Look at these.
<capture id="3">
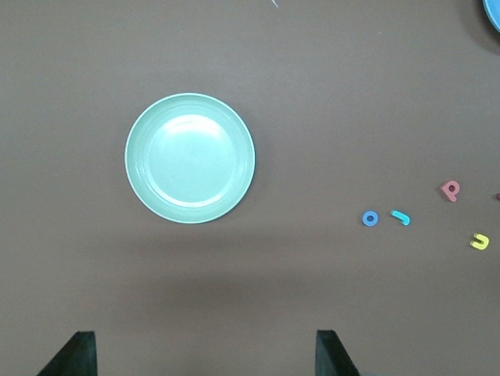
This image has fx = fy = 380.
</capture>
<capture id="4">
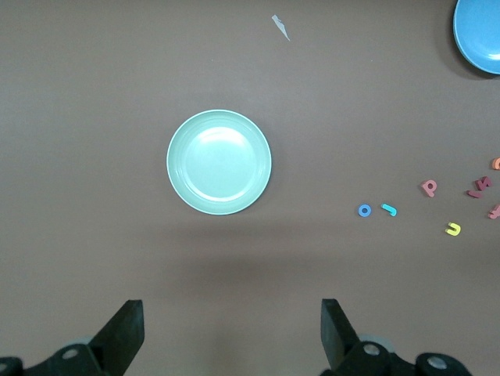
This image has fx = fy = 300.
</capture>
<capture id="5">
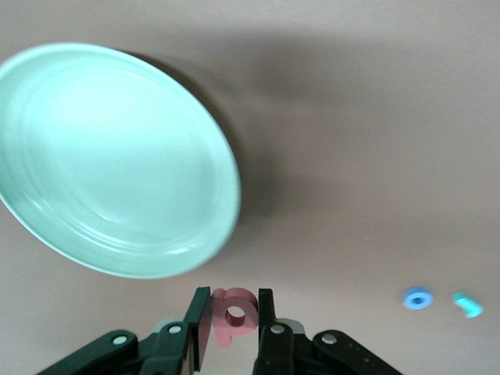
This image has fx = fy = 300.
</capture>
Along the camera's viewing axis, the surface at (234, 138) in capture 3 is 58.2 centimetres out.
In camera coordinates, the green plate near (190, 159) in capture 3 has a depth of 58.5 centimetres.
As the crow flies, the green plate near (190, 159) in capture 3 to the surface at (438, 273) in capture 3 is 44.9 centimetres.
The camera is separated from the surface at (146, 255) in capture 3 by 60.1 centimetres.
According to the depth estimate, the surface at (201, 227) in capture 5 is 26.2 centimetres from the camera.
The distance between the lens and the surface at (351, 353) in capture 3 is 63.8 centimetres.
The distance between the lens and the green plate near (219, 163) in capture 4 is 59.0 centimetres.
